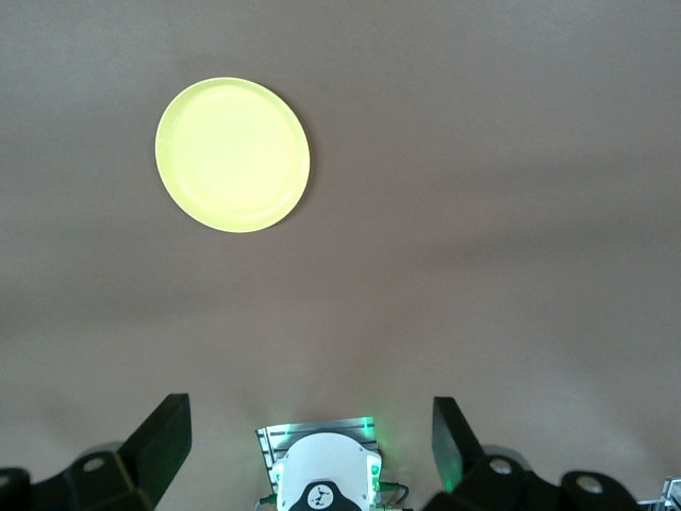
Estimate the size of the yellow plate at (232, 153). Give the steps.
Physical size ~ 18.6 cm
Edges: (175, 97), (290, 212)
Size in the image = sqrt((290 - 175)**2 + (212 - 97)**2) = 163 px
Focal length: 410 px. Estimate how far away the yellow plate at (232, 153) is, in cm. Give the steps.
Distance from the camera = focal length * physical size / size in the image = 410 * 18.6 / 163 = 46.8 cm
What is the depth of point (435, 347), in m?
0.626
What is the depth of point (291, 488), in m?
0.623
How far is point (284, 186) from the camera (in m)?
0.519
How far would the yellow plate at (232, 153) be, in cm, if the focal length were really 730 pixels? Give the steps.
Distance from the camera = focal length * physical size / size in the image = 730 * 18.6 / 163 = 83.3 cm
